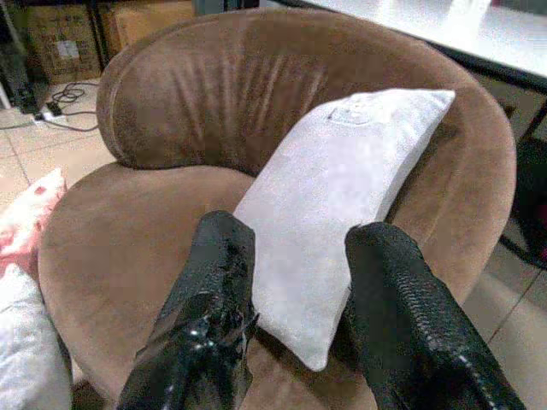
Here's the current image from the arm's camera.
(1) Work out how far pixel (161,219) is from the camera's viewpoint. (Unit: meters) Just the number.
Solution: 0.692
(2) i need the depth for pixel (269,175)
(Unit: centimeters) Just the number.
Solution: 54.6
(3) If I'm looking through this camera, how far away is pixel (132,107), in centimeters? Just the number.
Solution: 77.0
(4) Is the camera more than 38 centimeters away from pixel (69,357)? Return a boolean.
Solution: True
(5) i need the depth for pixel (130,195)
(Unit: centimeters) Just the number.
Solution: 74.5
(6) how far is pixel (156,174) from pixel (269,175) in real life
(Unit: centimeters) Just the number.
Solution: 39.3
